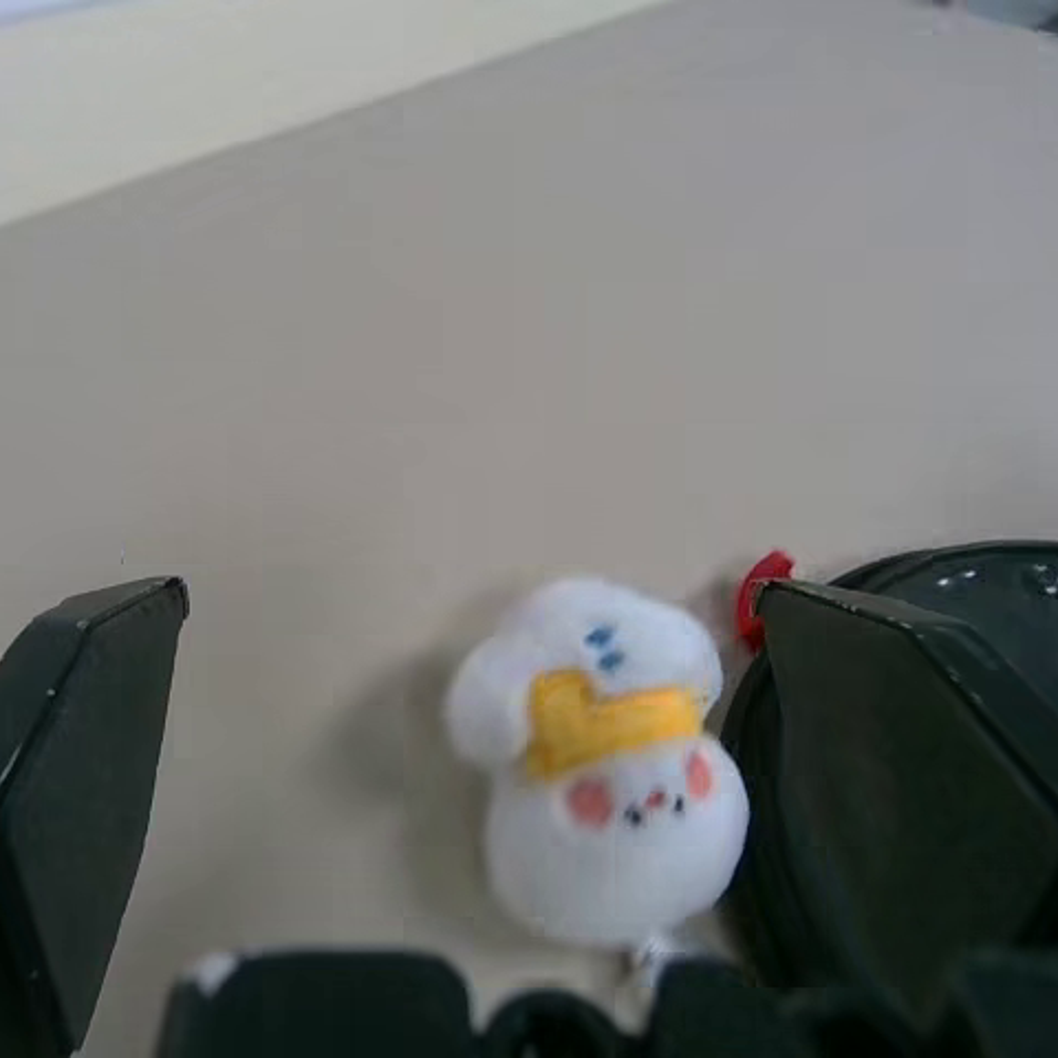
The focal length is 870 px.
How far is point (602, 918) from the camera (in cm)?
16.3
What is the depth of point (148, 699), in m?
0.089
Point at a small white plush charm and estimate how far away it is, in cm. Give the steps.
Position in the image: (607, 763)
Opposite edges: (554, 580), (646, 950)
Span in the image = sqrt((646 - 554)^2 + (950 - 580)^2) = 381 px
Physical span: about 7.8 cm
Distance = focal length * physical span / span in the image = 870 * 7.8 / 381 = 17.8 cm
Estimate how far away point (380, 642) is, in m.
0.214
